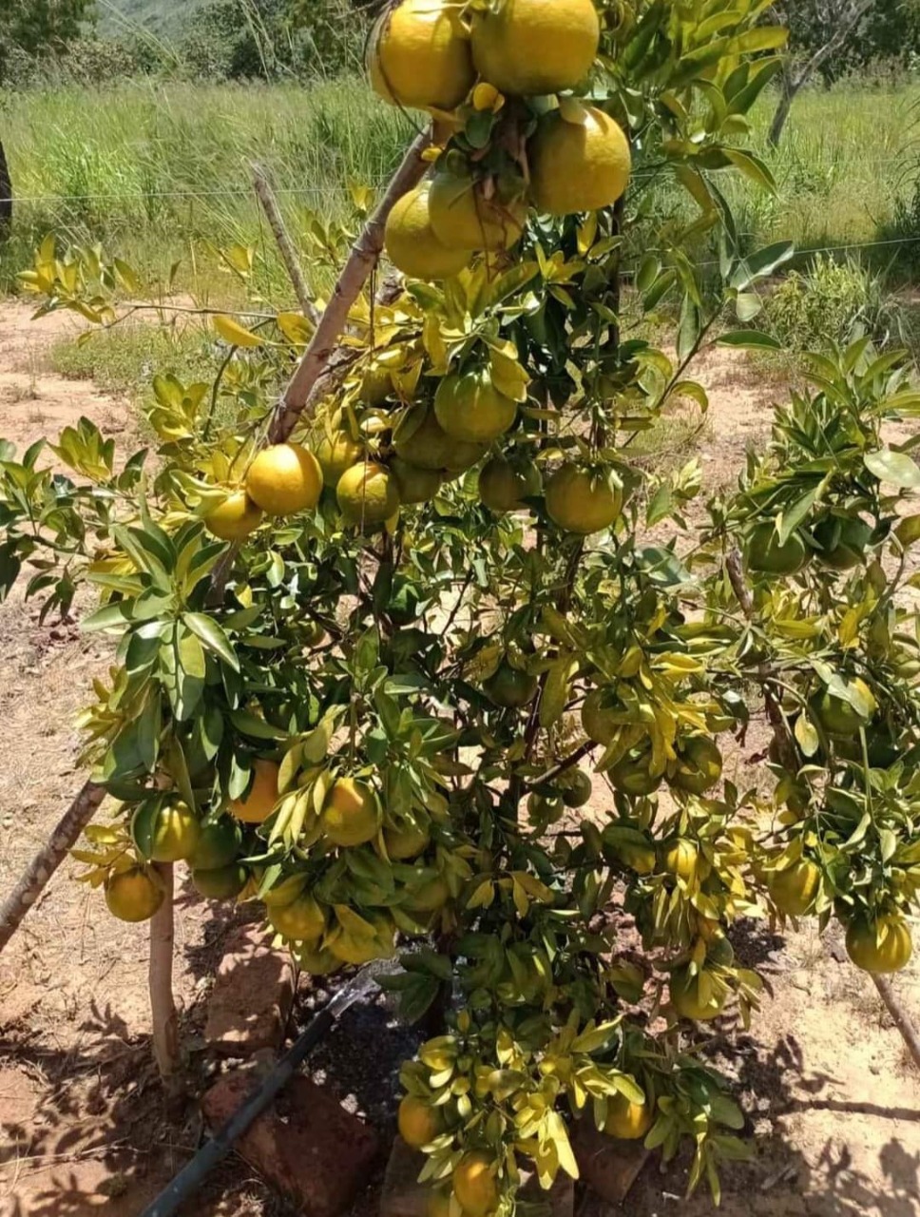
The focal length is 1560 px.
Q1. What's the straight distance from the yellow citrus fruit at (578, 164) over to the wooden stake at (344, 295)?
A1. Somewhere around 0.8 feet.

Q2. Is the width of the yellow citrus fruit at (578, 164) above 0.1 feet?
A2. yes

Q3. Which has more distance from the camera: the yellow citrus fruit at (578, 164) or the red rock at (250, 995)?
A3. My answer is the red rock.

